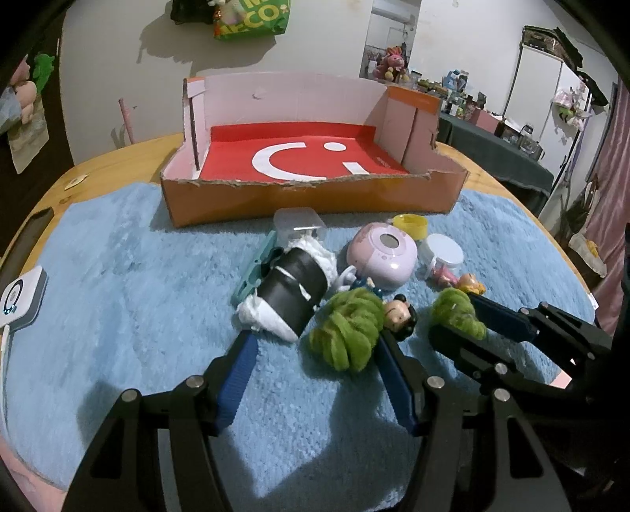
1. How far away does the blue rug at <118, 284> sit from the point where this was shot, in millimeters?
Around 130 millimeters.
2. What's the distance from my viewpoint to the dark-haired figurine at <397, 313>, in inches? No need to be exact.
Around 5 inches.
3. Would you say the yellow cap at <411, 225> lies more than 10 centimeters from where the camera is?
Yes.
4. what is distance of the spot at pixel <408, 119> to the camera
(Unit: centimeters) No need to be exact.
Around 27 centimeters.
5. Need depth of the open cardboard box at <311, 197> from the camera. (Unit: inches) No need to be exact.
Around 7 inches.
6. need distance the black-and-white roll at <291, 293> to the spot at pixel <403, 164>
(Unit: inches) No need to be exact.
Around 11 inches.
